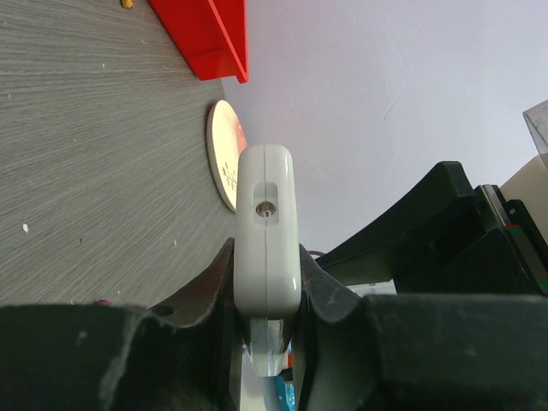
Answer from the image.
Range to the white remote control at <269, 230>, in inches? 3.3 inches
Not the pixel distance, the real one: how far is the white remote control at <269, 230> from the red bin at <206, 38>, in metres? 0.434 metres
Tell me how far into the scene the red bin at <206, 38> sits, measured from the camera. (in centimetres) 44.2 centimetres
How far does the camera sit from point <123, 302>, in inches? 11.1 inches
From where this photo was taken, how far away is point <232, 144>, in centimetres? 63.4 centimetres
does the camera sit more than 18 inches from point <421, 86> yes
